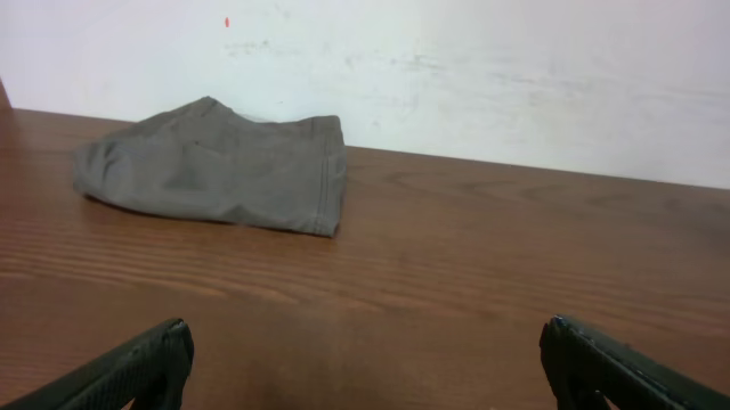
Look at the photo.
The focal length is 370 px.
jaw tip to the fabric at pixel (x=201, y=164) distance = 15.6 inches
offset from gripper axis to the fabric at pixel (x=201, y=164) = left: 7.7 inches / down: 2.9 inches
